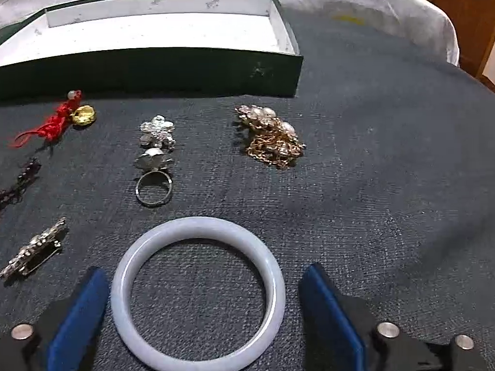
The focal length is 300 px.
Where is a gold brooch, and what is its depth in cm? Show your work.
Pixel: (275, 145)
Endpoints: (249, 155), (279, 118)
Apparent size = √((279 - 249)² + (155 - 118)²) = 48 px
Physical size ≈ 2.7 cm
Depth = focal length × physical size / apparent size = 300 × 2.7 / 48 = 16.9 cm
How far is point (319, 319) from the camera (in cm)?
9.2
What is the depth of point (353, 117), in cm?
18.7
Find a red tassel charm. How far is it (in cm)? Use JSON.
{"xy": [52, 128], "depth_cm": 17.0}
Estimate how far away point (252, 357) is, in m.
0.09
